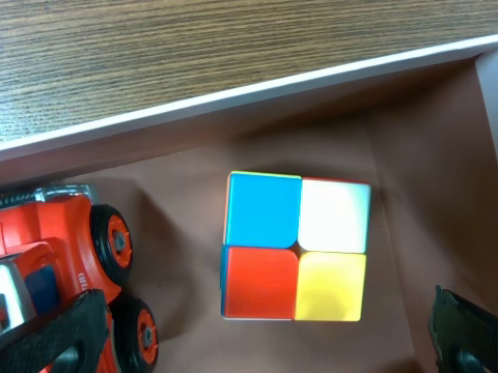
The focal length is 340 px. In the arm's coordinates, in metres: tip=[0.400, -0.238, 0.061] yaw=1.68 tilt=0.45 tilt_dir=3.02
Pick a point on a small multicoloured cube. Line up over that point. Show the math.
Small multicoloured cube: pixel (294, 250)
Going straight down, the gripper lands at: (260, 284)
Error right in the picture ≈ 0.011 m
Error up in the picture ≈ 0.011 m
Picture right, in the arm's axes = (cos(yaw), sin(yaw)) = (cos(1.68), sin(1.68)) = (-0.109, 0.994)
Picture up, in the arm's axes = (-sin(yaw), cos(yaw)) = (-0.994, -0.109)
Move = error right × picture right + error up × picture up = 0.011 × (-0.109, 0.994) + 0.011 × (-0.994, -0.109) = (-0.012, 0.010) m
Goal = tip + move = (0.400, -0.238) + (-0.012, 0.010) = (0.388, -0.228) m
Distance to move = √((-0.012)² + 0.010²) = 0.016 m
Lined up already (within 0.02 m)? 0.016 < 0.02, so yes
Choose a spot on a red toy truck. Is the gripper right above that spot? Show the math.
Red toy truck: pixel (35, 245)
Going straight down, the gripper lands at: (260, 284)
Error right in the picture ≈ -0.073 m
Error up in the picture ≈ 0.013 m
Picture right, in the arm's axes = (cos(yaw), sin(yaw)) = (cos(1.68), sin(1.68)) = (-0.109, 0.994)
Picture up, in the arm's axes = (-sin(yaw), cos(yaw)) = (-0.994, -0.109)
Move = error right × picture right + error up × picture up = -0.073 × (-0.109, 0.994) + 0.013 × (-0.994, -0.109) = (-0.005, -0.074) m
Goal = tip + move = (0.400, -0.238) + (-0.005, -0.074) = (0.395, -0.312) m
Distance to move = √((-0.005)² + (-0.074)²) = 0.074 m
Lined up (within 0.02 m)? 0.074 ≥ 0.02, so no
